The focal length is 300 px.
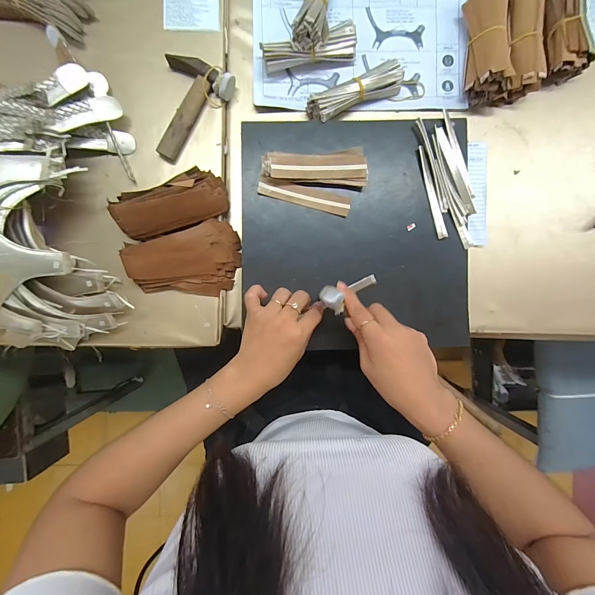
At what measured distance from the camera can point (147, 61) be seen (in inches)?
16.15

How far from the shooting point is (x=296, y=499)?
0.692ft

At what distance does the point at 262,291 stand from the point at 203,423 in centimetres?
15.6

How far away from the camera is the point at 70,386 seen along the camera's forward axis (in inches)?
38.36

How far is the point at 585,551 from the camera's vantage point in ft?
0.885

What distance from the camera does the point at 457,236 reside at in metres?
0.402

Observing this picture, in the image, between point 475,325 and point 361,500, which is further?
point 475,325

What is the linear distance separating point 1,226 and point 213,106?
288mm

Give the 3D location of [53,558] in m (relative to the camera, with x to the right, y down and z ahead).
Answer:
(-0.191, 0.204, 0.237)

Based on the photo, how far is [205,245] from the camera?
1.258 feet

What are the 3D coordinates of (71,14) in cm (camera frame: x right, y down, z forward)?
(-29.1, -36.5, 39.0)

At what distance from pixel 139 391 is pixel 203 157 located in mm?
1049

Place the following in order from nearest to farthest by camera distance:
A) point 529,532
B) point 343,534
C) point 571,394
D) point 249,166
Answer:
point 343,534 → point 529,532 → point 249,166 → point 571,394

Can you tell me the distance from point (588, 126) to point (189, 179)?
1.805ft

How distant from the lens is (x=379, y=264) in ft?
1.324

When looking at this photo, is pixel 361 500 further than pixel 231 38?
No

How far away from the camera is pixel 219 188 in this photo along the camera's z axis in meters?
0.392

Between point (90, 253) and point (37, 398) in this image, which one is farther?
point (37, 398)

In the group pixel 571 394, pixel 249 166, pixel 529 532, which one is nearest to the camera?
pixel 529 532

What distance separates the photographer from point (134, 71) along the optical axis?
409mm

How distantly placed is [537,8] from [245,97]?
385mm

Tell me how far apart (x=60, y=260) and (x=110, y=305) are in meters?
0.073

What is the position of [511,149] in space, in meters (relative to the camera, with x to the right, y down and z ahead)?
(0.301, -0.208, 0.424)
